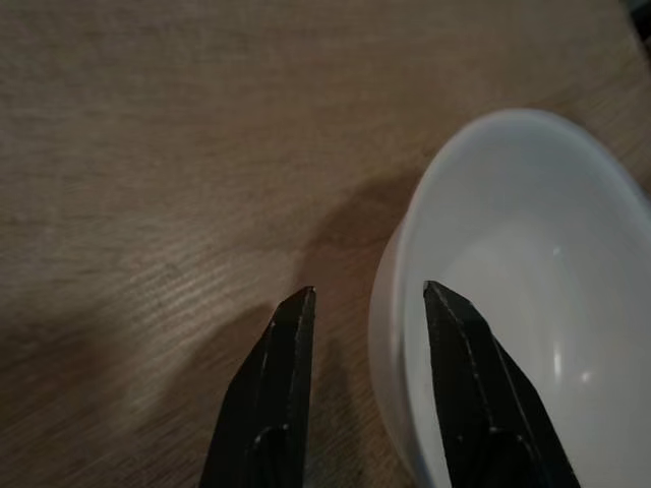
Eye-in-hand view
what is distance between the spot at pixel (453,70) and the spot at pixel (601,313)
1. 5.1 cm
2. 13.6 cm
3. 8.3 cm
2
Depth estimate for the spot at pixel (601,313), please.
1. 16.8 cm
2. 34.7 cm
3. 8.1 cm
1
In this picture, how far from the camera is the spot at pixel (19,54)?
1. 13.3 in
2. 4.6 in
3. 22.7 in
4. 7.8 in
2
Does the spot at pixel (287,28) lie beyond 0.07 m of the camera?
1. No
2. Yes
2
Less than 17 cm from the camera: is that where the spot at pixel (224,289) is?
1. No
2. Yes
2
